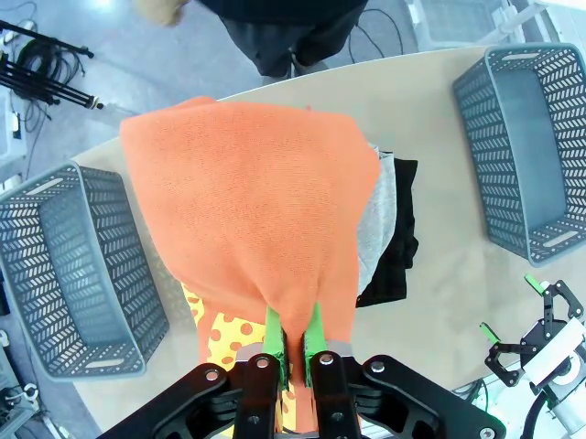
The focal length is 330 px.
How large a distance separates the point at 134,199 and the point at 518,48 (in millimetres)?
620

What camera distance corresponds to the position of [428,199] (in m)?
0.478

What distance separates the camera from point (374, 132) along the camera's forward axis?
46.8cm

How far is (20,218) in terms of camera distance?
436 mm

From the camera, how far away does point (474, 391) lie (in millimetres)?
659

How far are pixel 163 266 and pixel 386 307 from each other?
360 mm

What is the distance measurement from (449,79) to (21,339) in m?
2.442

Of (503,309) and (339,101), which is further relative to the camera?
(503,309)

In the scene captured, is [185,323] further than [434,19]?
No

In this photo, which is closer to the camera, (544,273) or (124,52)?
(544,273)

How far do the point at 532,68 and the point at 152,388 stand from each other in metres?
0.917

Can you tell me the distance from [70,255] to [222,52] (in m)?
1.142

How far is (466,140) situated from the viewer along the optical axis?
465mm

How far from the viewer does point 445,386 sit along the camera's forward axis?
51.7 cm

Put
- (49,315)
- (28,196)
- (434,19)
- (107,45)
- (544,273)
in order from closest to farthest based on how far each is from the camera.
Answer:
(28,196), (49,315), (544,273), (434,19), (107,45)

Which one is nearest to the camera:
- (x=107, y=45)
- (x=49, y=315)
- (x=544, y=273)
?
(x=49, y=315)

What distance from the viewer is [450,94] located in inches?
18.02

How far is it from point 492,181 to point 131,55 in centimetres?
155.6

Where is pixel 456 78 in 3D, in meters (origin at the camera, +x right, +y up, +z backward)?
(0.267, 0.232, -0.454)

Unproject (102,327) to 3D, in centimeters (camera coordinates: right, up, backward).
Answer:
(-34.1, -19.2, -50.8)

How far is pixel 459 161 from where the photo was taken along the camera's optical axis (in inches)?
18.49

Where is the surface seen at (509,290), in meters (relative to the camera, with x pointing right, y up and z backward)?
(0.390, -0.123, -0.493)

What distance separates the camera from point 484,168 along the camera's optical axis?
1.434 ft
